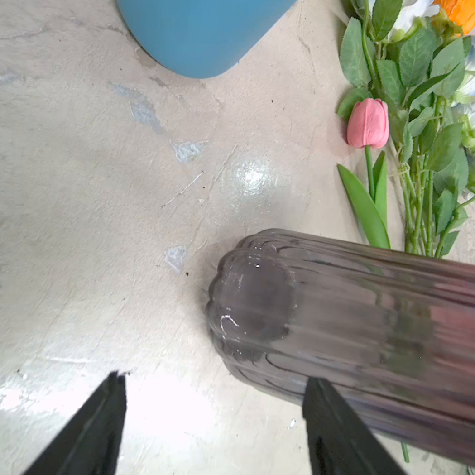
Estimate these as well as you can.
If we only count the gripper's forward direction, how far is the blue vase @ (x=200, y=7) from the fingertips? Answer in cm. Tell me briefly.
11.8 centimetres ahead.
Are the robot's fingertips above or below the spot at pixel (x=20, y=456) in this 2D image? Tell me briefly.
The robot's fingertips appear above the spot at pixel (x=20, y=456) in the 2D image.
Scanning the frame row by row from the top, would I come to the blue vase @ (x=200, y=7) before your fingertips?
Yes.
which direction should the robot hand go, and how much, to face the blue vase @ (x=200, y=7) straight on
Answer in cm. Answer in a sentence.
Slide 0.9 centimetres left and 10.9 centimetres up.
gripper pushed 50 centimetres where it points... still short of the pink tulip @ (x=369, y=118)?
No.
